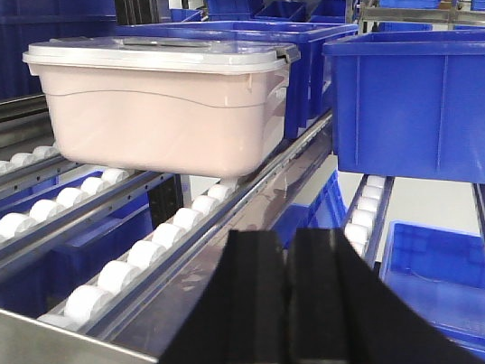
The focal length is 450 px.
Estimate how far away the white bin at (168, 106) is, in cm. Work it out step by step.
True size ~ 28.4 cm
Opposite edges: (47, 101), (283, 111)
Size in the image = sqrt((283 - 47)**2 + (111 - 101)**2) = 236 px
Depth = focal length * true size / size in the image = 450 * 28.4 / 236 = 54.2 cm
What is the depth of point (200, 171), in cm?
52.5
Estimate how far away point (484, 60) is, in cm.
49.6
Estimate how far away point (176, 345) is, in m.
0.073
